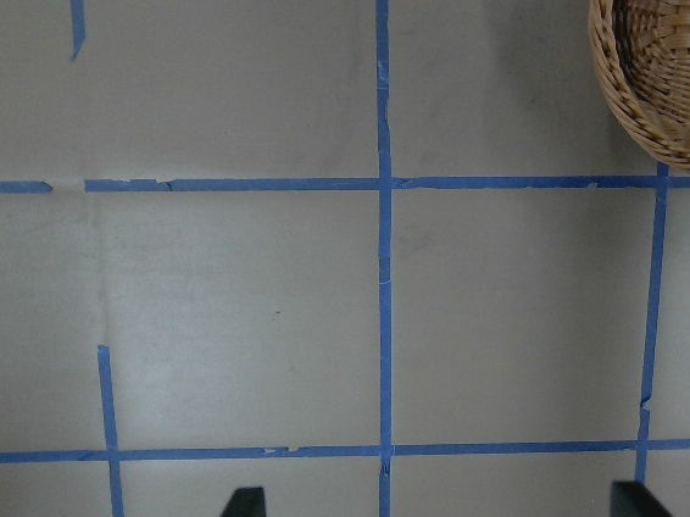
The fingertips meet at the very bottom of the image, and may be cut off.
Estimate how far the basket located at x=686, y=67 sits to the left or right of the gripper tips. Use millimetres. Right: 223mm.
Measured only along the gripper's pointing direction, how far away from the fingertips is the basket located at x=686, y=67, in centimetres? Approx. 31.8cm.
